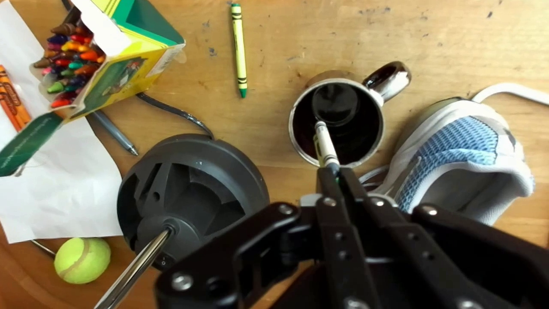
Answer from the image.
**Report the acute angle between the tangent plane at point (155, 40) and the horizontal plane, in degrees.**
90°

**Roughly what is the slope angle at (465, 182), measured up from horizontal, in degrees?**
33°

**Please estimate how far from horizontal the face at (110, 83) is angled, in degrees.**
88°

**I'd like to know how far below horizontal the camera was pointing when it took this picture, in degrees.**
66°

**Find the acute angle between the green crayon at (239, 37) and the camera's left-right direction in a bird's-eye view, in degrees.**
88°

